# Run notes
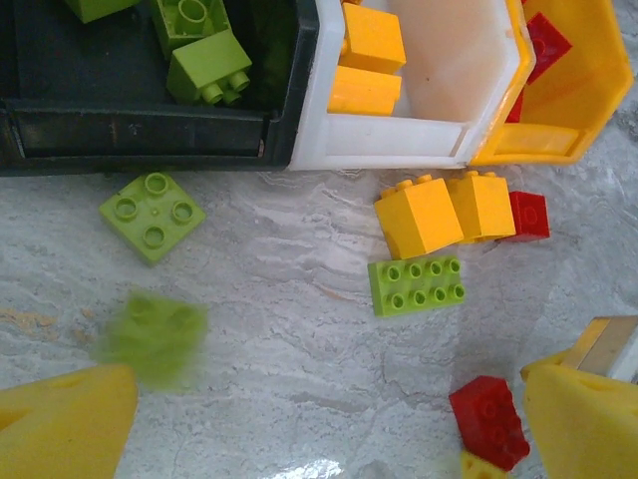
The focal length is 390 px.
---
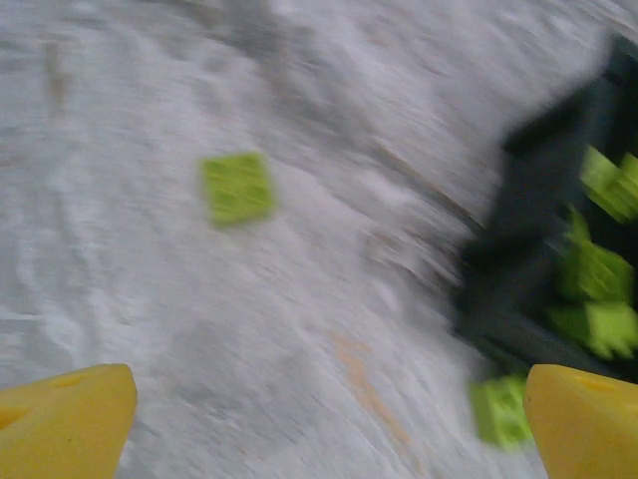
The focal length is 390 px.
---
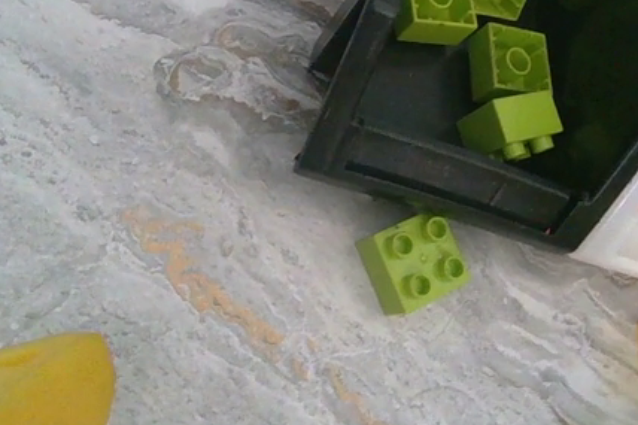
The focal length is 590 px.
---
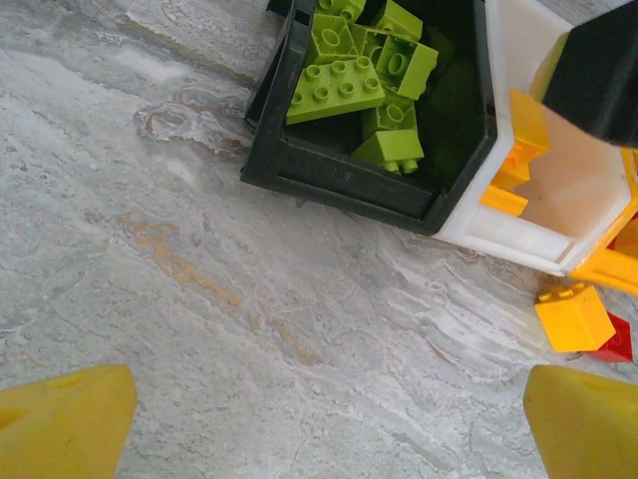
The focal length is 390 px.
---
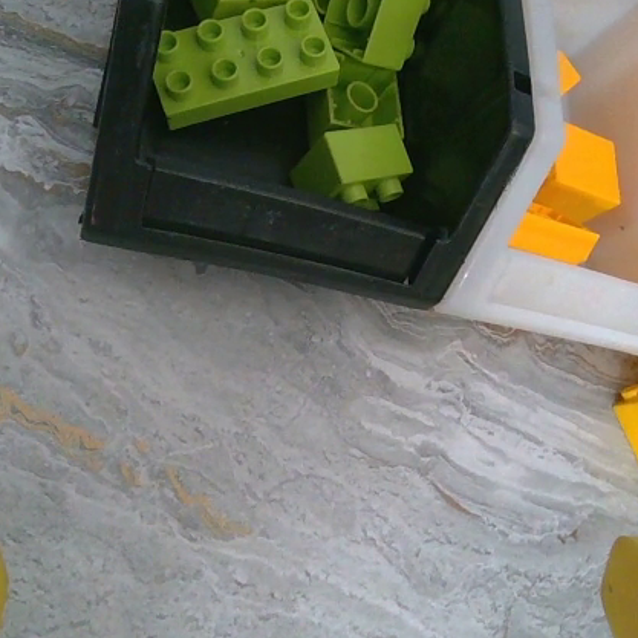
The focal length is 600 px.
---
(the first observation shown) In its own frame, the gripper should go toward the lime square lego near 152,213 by 8 centimeters left and 1 centimeter up.
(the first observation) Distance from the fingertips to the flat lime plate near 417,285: 15 centimeters.
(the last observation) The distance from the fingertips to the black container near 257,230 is 11 centimeters.
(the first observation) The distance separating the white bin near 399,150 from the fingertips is 15 centimeters.
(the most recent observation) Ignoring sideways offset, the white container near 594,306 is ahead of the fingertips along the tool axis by 15 centimeters.
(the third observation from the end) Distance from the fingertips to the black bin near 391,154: 12 centimeters.
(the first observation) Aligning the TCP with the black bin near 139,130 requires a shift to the left.
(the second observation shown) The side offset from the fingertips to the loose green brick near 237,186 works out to 4 centimeters left.
